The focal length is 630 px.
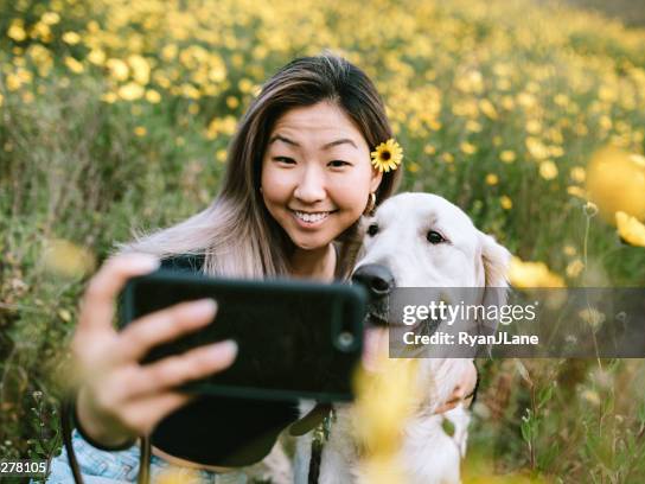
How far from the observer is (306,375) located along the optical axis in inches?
34.2

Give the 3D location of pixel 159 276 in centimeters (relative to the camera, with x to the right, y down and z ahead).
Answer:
(-21, 5, 82)

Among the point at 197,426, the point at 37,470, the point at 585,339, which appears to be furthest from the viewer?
the point at 585,339

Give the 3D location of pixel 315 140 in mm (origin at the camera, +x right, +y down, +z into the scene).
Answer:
(-19, -302, 1881)

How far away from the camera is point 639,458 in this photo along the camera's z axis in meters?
1.35

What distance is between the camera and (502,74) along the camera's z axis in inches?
204

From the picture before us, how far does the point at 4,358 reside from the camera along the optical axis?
2518 millimetres

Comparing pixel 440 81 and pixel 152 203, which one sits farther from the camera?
pixel 440 81

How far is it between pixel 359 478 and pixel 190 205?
5.97ft

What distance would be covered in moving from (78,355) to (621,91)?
262 inches

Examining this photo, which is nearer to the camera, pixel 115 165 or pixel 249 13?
pixel 115 165

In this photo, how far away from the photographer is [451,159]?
341 cm

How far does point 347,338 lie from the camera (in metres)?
0.85

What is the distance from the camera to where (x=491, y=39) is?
8566mm

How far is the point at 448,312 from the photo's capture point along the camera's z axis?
6.22 feet

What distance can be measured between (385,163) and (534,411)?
995mm

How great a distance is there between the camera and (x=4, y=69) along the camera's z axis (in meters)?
3.45

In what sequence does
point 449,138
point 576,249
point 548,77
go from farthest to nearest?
point 548,77, point 449,138, point 576,249

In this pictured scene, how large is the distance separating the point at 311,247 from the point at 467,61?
4.89 m

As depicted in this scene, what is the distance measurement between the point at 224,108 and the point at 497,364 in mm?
3192

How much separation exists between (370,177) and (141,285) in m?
1.34

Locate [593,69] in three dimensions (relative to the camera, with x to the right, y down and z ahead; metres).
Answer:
(3.28, -2.09, 7.62)

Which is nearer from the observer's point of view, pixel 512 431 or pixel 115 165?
pixel 512 431
